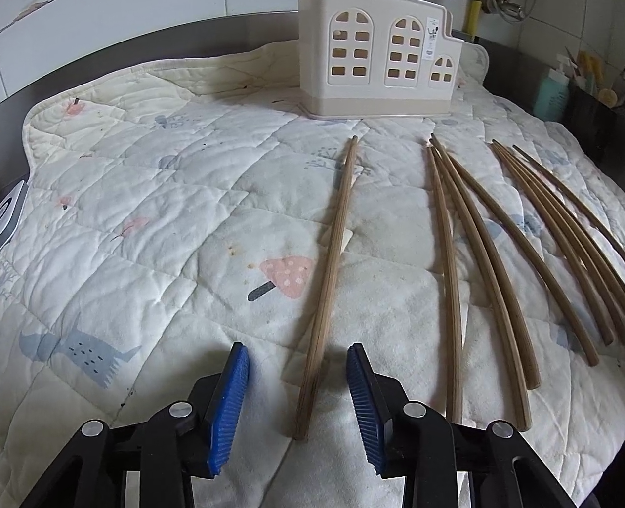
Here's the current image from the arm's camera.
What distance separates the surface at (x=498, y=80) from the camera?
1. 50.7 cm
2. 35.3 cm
1

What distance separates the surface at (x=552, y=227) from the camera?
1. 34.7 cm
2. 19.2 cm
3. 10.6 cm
2

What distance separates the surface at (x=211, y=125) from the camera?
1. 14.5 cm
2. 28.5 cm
2

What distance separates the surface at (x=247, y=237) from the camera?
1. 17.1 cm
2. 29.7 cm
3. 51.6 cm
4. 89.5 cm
1

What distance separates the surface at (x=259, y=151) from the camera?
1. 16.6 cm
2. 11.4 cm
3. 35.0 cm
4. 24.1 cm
4

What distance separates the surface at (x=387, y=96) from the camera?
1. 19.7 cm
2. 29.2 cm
2

